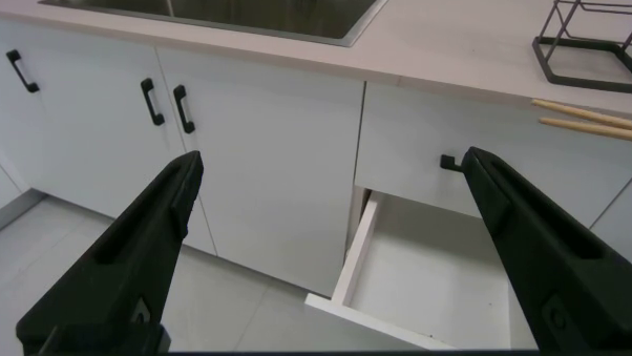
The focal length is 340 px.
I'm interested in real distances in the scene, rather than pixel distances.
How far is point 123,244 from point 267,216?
0.715 metres

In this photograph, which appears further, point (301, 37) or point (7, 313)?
point (7, 313)

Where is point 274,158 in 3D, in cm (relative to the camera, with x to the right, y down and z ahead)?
(-8.1, -3.9, 67.3)

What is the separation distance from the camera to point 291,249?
840mm

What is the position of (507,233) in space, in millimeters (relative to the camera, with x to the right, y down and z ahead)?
(60, 17, 107)

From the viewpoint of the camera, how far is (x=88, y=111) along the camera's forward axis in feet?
2.595

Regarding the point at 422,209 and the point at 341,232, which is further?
the point at 422,209

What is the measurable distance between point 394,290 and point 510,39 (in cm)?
50.5

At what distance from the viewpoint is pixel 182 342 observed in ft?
3.015

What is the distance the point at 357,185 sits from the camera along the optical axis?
64.5 cm

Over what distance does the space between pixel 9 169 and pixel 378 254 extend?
1.216 metres

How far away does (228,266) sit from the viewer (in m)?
1.066

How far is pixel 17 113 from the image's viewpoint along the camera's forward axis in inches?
35.65

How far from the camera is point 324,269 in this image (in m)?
0.845

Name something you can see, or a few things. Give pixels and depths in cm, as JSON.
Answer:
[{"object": "drawer", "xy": [427, 288], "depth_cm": 68.9}]

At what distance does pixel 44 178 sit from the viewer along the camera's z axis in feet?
3.543

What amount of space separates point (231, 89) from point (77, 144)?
0.565m

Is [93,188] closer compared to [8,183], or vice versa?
[93,188]
